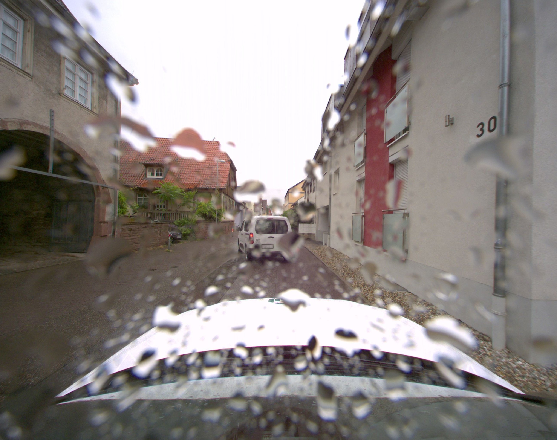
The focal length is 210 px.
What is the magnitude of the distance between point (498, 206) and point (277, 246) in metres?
5.90

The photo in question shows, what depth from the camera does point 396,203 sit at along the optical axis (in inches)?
216

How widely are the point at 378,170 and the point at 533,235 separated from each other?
13.6ft

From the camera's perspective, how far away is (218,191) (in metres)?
17.8

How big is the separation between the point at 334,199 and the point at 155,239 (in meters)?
9.71

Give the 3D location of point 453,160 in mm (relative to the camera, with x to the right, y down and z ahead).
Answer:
(2827, -949, 3435)

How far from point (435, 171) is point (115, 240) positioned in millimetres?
10633

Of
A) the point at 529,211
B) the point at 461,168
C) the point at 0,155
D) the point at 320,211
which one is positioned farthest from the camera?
the point at 320,211

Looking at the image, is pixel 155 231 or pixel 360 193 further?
pixel 155 231

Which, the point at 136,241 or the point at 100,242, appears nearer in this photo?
the point at 100,242

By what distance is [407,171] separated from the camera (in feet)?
15.5

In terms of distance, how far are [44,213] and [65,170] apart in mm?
1819

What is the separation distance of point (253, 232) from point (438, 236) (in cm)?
537

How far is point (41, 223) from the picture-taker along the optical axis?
7813 millimetres

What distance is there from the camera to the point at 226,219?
2117 centimetres

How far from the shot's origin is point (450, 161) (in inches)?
139

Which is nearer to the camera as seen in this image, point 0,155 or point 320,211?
point 0,155

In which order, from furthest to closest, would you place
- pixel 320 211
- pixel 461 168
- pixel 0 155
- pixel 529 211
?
pixel 320 211
pixel 0 155
pixel 461 168
pixel 529 211

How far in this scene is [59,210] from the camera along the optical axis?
302 inches

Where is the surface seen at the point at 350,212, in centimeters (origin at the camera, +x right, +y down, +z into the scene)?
(290, -27, 888)

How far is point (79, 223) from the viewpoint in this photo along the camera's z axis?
303 inches

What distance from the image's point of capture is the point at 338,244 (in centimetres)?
1060

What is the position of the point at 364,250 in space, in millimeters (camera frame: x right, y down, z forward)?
(2878, 1108, 7350)
